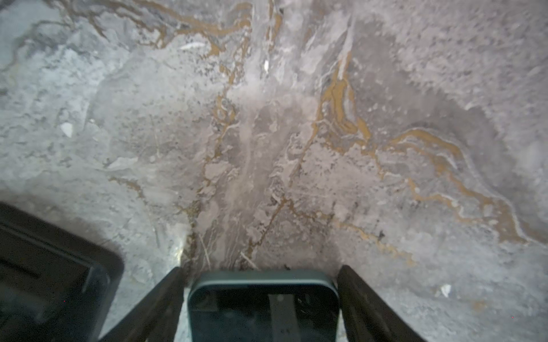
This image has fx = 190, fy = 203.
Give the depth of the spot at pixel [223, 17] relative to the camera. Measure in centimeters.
7.8 centimeters.
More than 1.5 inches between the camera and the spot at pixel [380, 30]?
Yes.
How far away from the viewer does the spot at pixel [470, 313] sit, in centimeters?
10.2 centimeters.
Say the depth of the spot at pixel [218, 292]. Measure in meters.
0.084 meters.
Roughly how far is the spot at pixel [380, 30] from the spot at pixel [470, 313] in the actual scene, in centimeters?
14.2 centimeters.
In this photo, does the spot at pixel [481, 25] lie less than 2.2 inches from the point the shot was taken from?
No.
